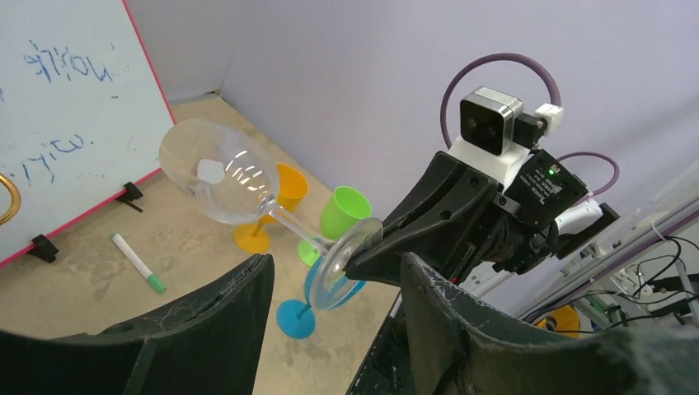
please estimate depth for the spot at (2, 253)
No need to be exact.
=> Somewhere near 0.43 m.
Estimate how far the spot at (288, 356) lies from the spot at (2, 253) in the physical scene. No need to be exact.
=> About 0.40 m.
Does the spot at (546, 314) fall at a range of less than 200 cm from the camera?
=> Yep.
